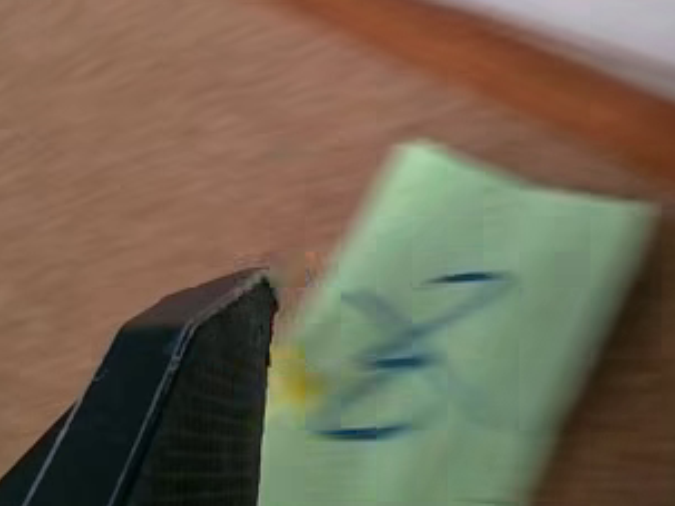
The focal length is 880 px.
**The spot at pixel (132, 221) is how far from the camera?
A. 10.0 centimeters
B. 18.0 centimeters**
B

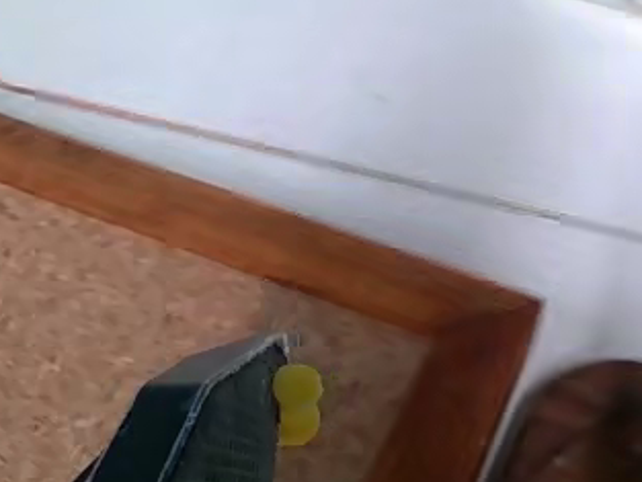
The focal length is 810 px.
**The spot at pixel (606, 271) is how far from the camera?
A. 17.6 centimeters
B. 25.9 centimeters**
A

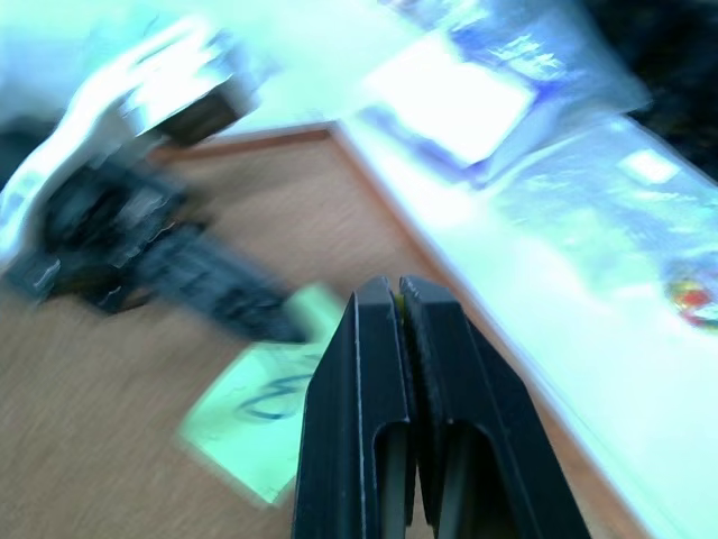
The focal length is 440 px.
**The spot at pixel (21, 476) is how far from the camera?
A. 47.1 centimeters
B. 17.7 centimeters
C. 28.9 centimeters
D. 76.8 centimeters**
B

